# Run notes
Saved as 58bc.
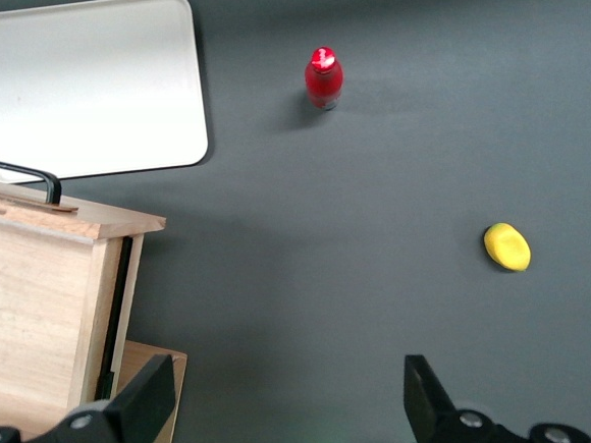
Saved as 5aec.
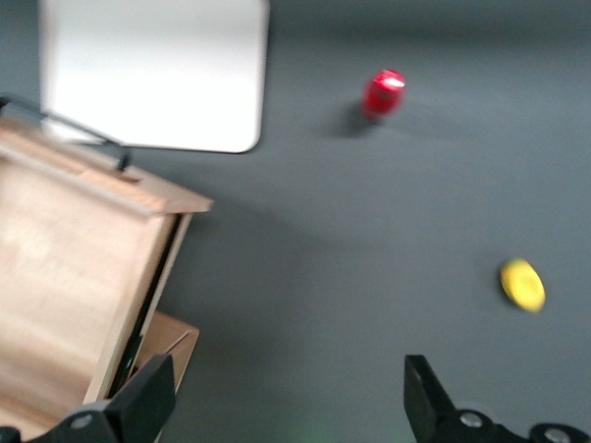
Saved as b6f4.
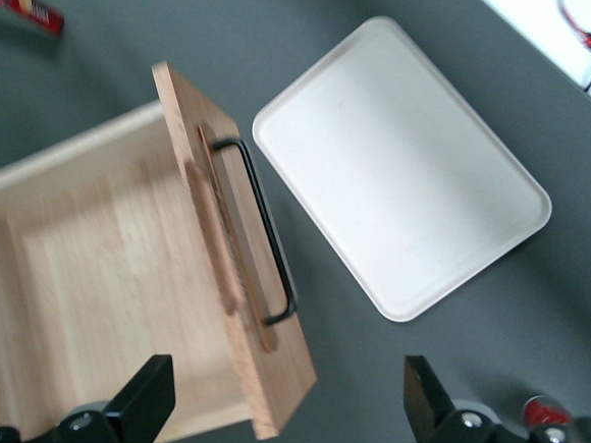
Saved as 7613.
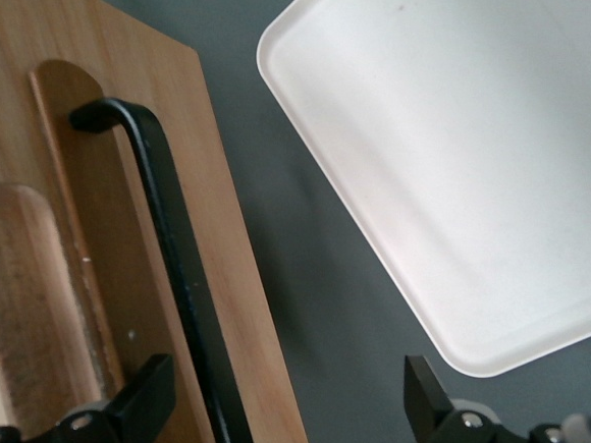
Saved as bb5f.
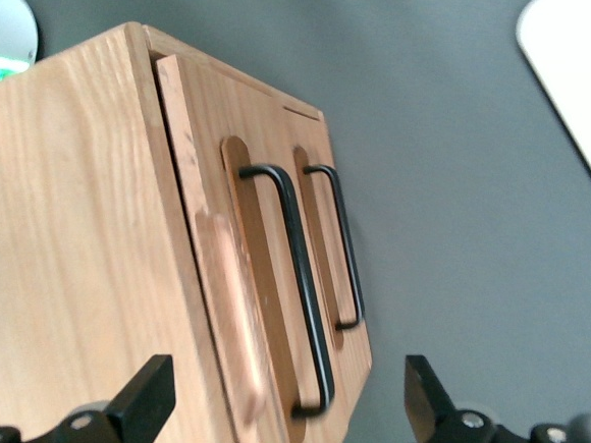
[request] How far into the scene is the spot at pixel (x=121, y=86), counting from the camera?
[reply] 220 mm.
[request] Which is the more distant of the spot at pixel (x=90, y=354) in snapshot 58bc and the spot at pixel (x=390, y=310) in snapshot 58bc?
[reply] The spot at pixel (x=390, y=310) in snapshot 58bc.
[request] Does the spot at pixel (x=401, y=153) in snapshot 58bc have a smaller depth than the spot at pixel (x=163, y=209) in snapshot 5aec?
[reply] No.
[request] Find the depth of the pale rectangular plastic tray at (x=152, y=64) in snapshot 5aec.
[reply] 683 mm.
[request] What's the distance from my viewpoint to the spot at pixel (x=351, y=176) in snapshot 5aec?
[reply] 669 mm.
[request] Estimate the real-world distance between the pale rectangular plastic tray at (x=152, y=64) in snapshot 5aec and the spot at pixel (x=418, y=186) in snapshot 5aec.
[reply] 501 mm.
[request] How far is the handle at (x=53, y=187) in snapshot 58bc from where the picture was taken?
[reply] 416 mm.
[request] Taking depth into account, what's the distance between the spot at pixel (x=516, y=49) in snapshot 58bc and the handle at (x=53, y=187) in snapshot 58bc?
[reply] 673 mm.
